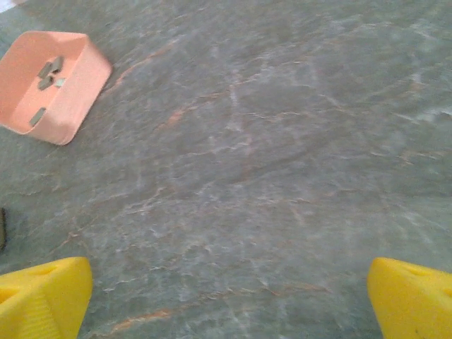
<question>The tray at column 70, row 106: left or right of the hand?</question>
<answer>left</answer>
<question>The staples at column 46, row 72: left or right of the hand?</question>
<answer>left</answer>
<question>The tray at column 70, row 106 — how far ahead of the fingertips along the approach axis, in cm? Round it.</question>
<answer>approx. 23 cm</answer>
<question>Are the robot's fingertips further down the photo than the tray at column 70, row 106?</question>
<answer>yes</answer>
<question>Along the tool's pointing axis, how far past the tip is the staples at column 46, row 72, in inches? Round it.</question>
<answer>approx. 14 in</answer>
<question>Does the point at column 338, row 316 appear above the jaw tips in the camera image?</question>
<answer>no</answer>
